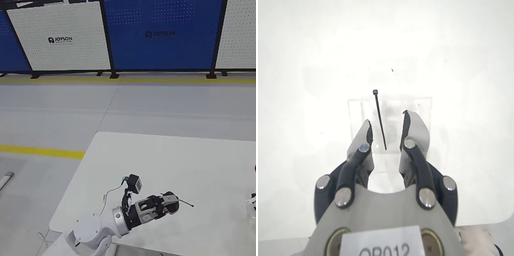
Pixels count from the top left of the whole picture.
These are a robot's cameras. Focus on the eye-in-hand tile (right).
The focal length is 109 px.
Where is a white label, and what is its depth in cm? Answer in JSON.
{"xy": [380, 240], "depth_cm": 4.4}
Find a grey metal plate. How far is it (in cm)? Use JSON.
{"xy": [387, 218], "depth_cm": 5.1}
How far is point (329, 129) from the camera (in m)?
0.17
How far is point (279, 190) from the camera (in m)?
0.20
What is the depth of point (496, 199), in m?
0.20
